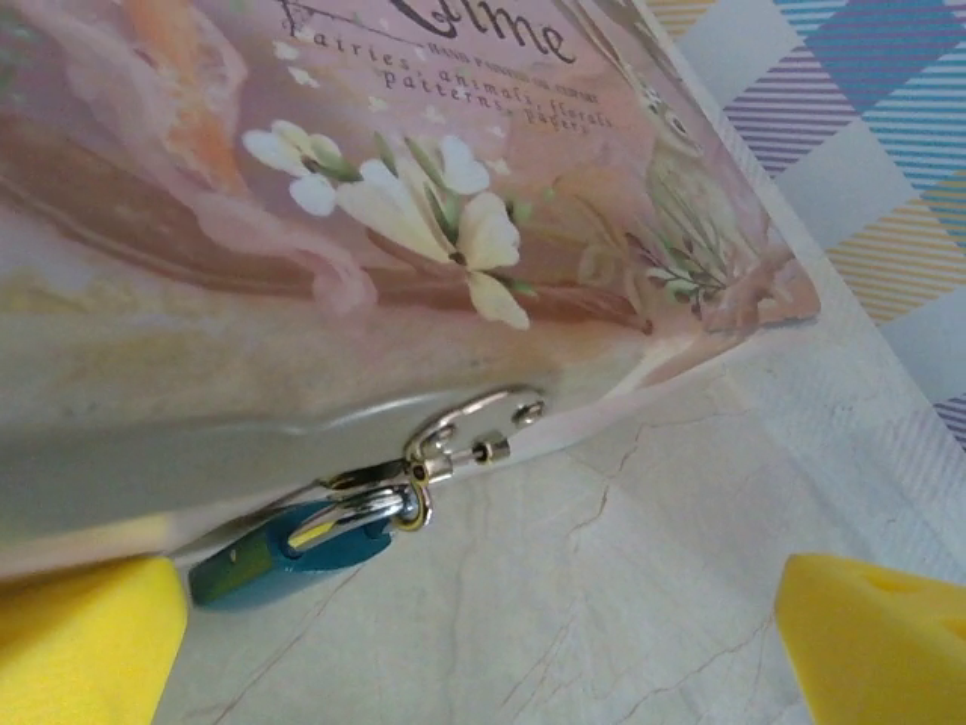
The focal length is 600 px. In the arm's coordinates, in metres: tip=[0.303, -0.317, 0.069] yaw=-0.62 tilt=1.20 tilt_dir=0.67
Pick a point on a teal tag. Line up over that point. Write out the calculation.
Teal tag: at (287, 556)
Going straight down, the gripper lands at: (338, 647)
Gap right in the image ≈ -0.028 m
Gap up in the image ≈ 0.002 m
Image right, in the arm's axes = (cos(yaw), sin(yaw)) = (cos(-0.62), sin(-0.62)) = (0.814, -0.581)
Image up, in the arm's axes = (-sin(yaw), cos(yaw)) = (0.581, 0.814)
Move = gap right × image right + gap up × image up = -0.028 × (0.814, -0.581) + 0.002 × (0.581, 0.814) = (-0.022, 0.018) m
Target = tip + move = (0.303, -0.317) + (-0.022, 0.018) = (0.281, -0.299) m
Length of the move = √((-0.022)² + 0.018²) = 0.028 m
Lined up to begin with (within 0.02 m)? 0.028 ≥ 0.02, so no
